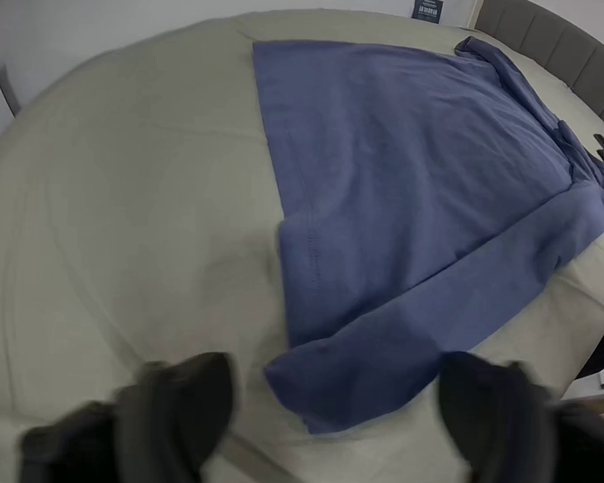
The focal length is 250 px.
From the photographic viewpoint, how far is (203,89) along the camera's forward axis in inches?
9.68

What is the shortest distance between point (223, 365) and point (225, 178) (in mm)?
123

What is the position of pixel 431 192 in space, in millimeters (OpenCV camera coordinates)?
(94, -37, 164)

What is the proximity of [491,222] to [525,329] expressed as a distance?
85mm

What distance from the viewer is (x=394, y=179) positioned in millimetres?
169

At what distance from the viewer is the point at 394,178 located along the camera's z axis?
17.0 cm

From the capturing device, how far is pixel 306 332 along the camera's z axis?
11.9 centimetres

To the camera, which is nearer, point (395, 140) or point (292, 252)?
point (292, 252)

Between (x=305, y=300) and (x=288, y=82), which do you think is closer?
(x=305, y=300)

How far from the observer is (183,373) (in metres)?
0.076

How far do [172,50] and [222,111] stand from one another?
350 millimetres

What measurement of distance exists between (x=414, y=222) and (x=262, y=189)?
101mm

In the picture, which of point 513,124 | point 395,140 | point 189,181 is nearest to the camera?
point 189,181

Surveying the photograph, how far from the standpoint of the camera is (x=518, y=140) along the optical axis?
214 mm

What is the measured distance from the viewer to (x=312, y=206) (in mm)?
156

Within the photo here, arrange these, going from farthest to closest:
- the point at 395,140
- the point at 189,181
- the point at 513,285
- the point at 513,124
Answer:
1. the point at 513,124
2. the point at 395,140
3. the point at 189,181
4. the point at 513,285

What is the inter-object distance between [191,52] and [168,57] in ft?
0.152

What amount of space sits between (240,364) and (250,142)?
0.522ft

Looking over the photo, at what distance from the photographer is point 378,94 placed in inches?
9.38

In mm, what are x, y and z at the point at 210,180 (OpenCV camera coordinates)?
(-65, -43, 169)

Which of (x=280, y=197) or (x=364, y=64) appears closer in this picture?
(x=280, y=197)

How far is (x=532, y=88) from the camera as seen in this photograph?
286 millimetres

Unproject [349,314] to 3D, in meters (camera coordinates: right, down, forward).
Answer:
(0.024, 0.038, 0.124)
